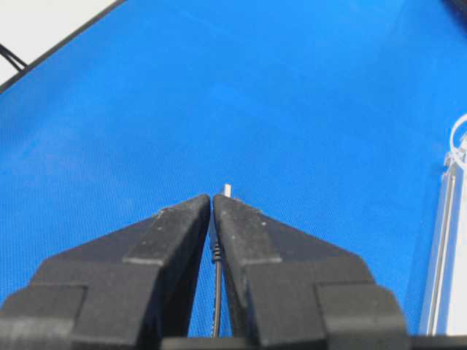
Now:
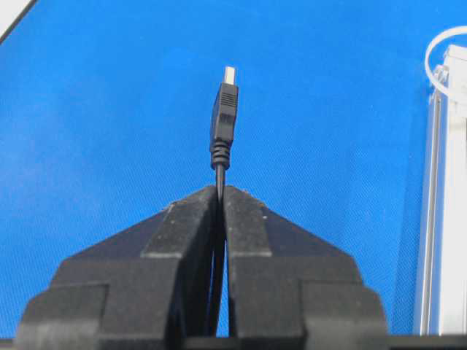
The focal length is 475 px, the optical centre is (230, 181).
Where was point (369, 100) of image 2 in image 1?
[389, 166]
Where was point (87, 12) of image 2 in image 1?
[147, 40]
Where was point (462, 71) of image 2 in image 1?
out of view
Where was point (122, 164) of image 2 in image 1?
[156, 172]
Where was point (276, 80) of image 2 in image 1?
[307, 131]
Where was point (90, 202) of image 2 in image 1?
[121, 199]
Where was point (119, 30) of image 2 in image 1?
[172, 60]
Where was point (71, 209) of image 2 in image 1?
[102, 201]
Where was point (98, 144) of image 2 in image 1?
[138, 151]
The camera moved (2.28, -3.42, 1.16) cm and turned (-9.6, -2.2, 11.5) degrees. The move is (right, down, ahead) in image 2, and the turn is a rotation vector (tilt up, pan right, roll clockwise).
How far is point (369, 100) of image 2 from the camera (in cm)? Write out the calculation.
In image 1: (389, 166)
Lens distortion: small
Corrected for the turn = (389, 166) rotated by (9.6, 2.2, -11.5) degrees = (399, 50)
Disparity in y = 50 - 100 = -50 px
Pixels from centre = 50 - 181 = -131 px
Depth = (focal length × move down - pixels from centre × move ahead) / disparity = (475 × (-3.42) - (-131) × 1.16) / (-50) = (-1624.5 - (-151.96)) / (-50) = -1472.54 / (-50) = 29.5 cm
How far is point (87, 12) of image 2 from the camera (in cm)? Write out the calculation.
In image 1: (147, 40)
Lens distortion: small
Corrected for the turn = (147, 40) rotated by (9.6, 2.2, -11.5) degrees = (125, -31)
Disparity in y = -31 - 12 = -43 px
Pixels from centre = -31 - 181 = -212 px
Depth = (focal length × move down - pixels from centre × move ahead) / disparity = (475 × (-3.42) - (-212) × 1.16) / (-43) = (-1624.5 - (-245.92)) / (-43) = -1378.58 / (-43) = 32.1 cm
